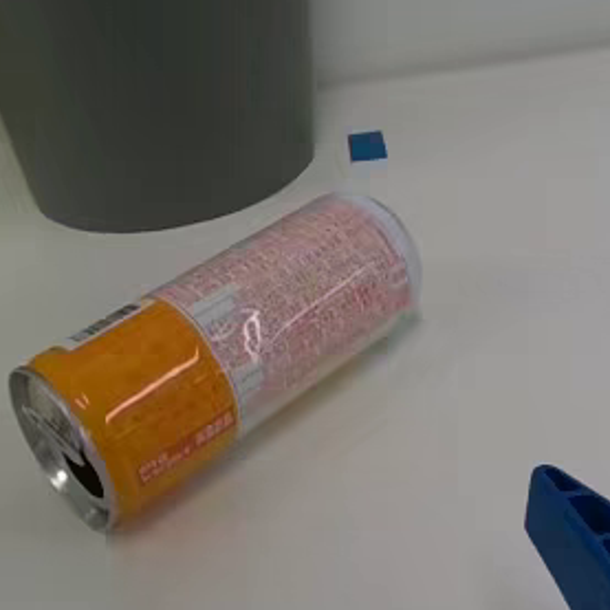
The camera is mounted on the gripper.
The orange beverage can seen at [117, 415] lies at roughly twenty-three centimetres from the camera.
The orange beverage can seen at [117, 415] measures five centimetres across.
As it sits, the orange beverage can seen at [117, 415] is five centimetres tall.
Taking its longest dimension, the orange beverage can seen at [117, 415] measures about fourteen centimetres.
